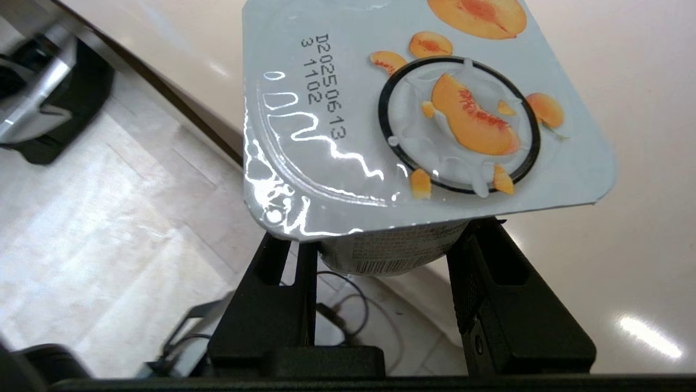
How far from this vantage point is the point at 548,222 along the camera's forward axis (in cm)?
22.0

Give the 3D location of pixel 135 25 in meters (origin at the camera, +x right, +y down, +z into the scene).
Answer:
(-0.263, -0.210, 0.429)

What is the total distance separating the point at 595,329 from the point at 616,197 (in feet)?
0.267

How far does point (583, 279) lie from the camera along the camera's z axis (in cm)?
20.2

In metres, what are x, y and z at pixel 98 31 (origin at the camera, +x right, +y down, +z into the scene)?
(-0.327, -0.215, 0.456)

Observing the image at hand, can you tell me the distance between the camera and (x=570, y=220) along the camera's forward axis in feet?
0.712

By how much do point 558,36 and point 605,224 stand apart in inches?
6.06

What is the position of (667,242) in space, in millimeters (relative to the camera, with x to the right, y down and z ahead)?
(180, 25, 199)

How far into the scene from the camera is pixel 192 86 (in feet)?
1.161

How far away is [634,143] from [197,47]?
40.0 centimetres

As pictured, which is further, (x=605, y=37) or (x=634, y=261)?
(x=605, y=37)

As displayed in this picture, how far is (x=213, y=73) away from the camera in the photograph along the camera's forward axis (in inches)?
13.99

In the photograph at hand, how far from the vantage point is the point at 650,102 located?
23.4 cm

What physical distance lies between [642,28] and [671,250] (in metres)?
0.168

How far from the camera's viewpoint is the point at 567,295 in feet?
0.659

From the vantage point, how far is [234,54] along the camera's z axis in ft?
1.180

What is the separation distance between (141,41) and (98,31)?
3.70 inches

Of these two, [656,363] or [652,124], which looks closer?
[656,363]

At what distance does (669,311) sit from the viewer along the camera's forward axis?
187 millimetres

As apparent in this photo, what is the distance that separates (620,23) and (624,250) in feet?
0.579
